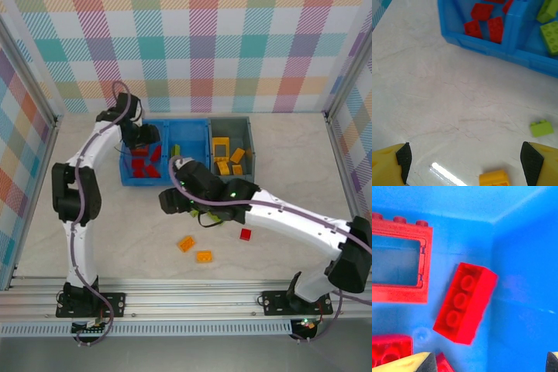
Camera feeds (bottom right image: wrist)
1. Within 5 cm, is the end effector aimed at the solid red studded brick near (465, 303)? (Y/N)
Y
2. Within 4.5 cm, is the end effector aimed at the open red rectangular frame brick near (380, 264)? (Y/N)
N
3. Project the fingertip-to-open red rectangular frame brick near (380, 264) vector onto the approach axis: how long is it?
9.3 cm from the fingertips.
